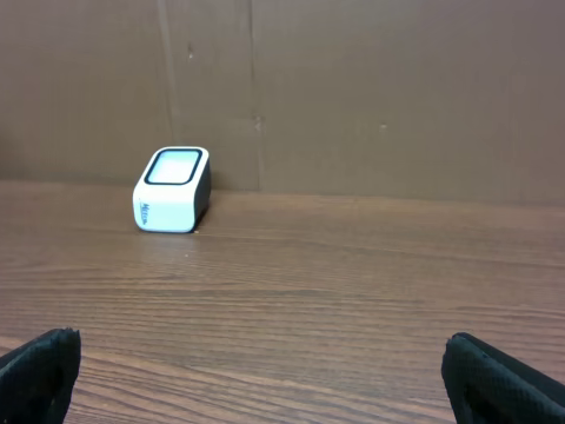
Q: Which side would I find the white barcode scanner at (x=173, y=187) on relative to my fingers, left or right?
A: Left, judging by the image.
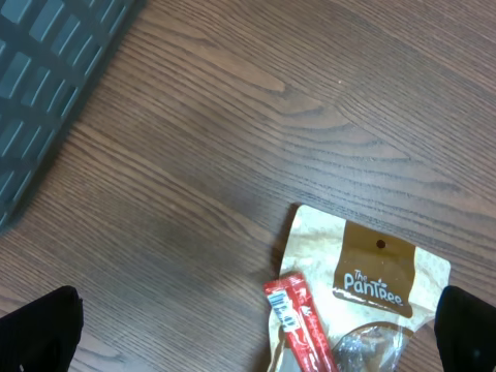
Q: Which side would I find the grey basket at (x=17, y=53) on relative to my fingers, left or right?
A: Left, judging by the image.
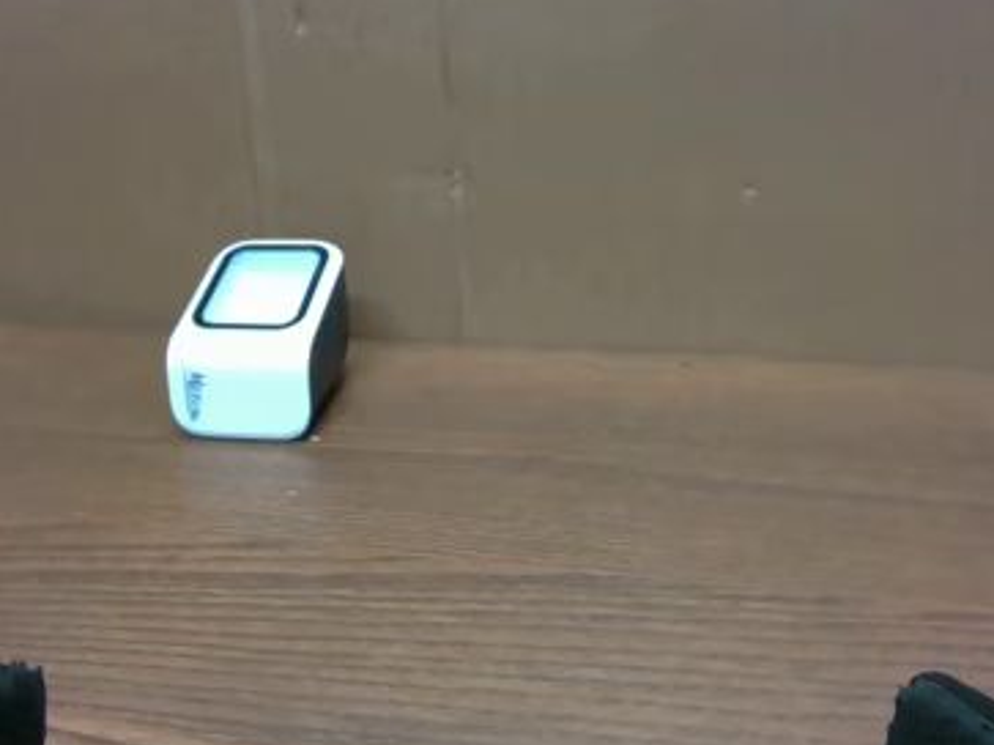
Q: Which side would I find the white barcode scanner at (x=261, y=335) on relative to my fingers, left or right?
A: Left, judging by the image.
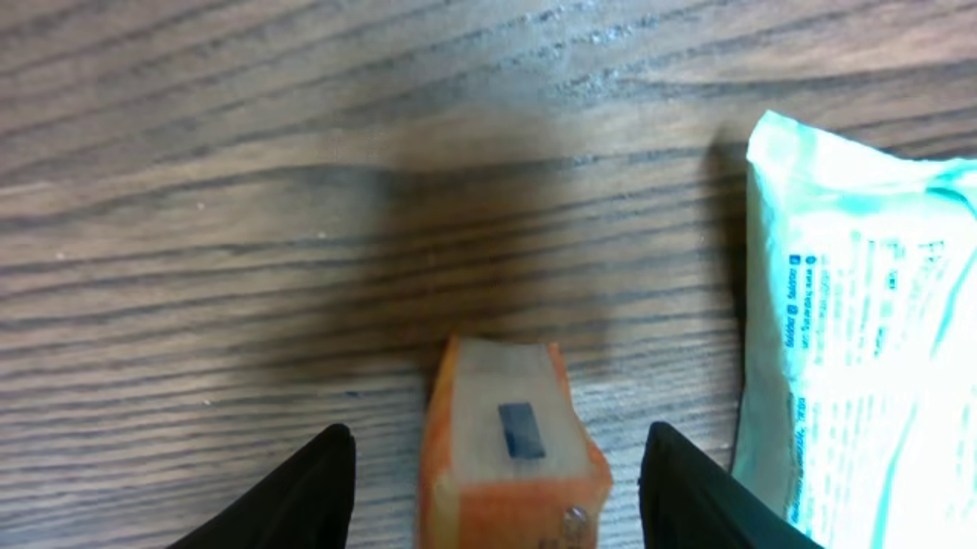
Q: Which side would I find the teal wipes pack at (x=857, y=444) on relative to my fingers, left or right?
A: Right, judging by the image.
